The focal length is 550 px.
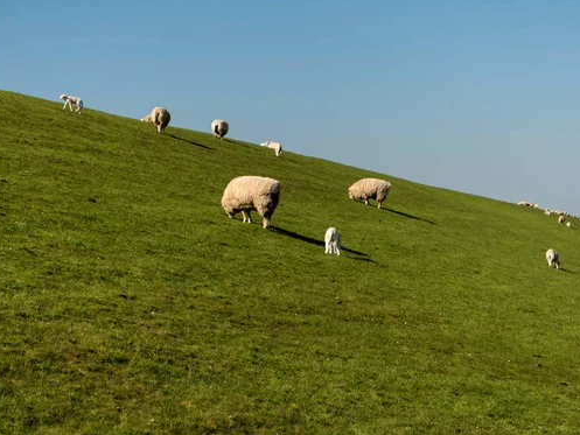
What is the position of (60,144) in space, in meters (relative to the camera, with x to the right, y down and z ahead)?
(-15.20, -4.86, 36.76)

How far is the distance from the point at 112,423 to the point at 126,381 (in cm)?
162

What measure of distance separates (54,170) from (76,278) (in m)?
15.1

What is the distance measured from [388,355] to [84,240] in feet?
39.7

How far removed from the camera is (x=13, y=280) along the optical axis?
15914 millimetres

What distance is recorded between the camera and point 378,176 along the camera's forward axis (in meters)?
74.0

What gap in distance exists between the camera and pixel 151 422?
431 inches

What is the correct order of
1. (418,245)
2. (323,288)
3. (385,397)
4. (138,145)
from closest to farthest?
1. (385,397)
2. (323,288)
3. (418,245)
4. (138,145)

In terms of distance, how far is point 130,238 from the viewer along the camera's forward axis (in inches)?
909

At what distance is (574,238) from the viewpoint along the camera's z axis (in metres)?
61.8

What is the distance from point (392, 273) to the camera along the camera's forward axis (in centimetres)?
2820

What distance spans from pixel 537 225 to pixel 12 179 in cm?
5709

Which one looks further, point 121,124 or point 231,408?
point 121,124

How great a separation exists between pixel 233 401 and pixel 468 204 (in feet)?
198

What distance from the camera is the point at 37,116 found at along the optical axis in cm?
4235

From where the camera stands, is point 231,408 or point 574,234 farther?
point 574,234

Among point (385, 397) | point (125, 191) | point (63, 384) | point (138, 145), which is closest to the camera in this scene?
point (63, 384)

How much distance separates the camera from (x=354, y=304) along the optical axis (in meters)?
21.8

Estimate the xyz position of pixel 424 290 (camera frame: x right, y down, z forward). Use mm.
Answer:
(6487, 3555, 26470)

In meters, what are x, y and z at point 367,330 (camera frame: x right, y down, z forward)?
(2.72, 4.00, 19.38)

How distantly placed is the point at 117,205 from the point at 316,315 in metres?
12.9

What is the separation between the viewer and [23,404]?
10512mm

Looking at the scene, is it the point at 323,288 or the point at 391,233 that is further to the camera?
the point at 391,233
